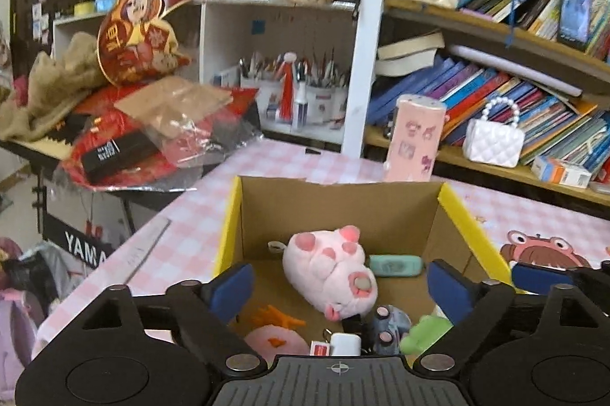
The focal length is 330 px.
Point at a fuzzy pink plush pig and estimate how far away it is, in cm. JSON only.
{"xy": [329, 270], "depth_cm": 31.0}
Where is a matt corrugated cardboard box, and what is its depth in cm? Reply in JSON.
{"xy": [341, 207], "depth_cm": 37.2}
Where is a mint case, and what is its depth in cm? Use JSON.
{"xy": [394, 266], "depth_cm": 38.6}
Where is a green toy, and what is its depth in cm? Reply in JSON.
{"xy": [423, 334], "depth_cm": 24.7}
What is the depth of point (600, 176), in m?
0.655
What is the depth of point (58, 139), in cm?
58.3
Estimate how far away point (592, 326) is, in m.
0.066
